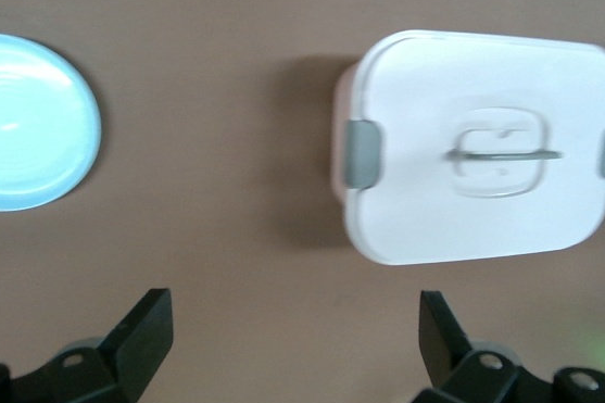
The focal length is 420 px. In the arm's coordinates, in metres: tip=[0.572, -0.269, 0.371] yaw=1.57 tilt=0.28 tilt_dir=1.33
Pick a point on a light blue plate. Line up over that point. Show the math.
Light blue plate: at (34, 111)
Going straight down, the gripper lands at: (232, 161)
Offset right in the picture ≈ -0.207 m
Offset up in the picture ≈ 0.071 m
Picture right, in the arm's axes = (cos(yaw), sin(yaw)) = (cos(1.57), sin(1.57)) = (0.001, 1.000)
Picture up, in the arm's axes = (-sin(yaw), cos(yaw)) = (-1.000, 0.001)
Move = offset right × picture right + offset up × picture up = -0.207 × (0.001, 1.000) + 0.071 × (-1.000, 0.001) = (-0.071, -0.207) m
Target = tip + move = (0.572, -0.269) + (-0.071, -0.207) = (0.501, -0.476) m
Length of the move = √((-0.071)² + (-0.207)²) = 0.219 m
Already lined up (within 0.02 m)? 0.219 ≥ 0.02, so no
